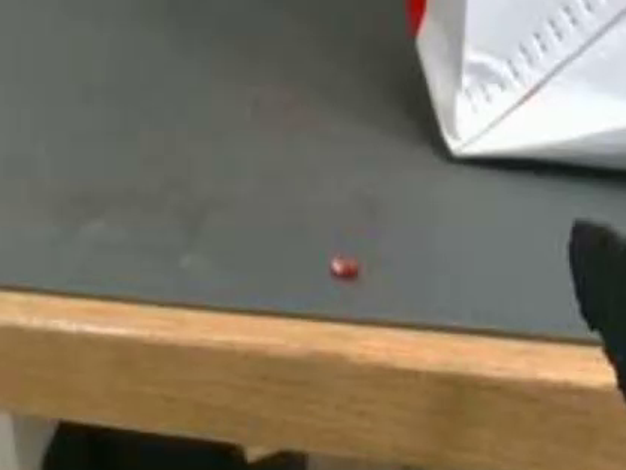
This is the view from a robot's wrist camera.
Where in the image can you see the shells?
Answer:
Not in this picture.
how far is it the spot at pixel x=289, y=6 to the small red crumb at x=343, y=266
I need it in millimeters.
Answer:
253 mm.
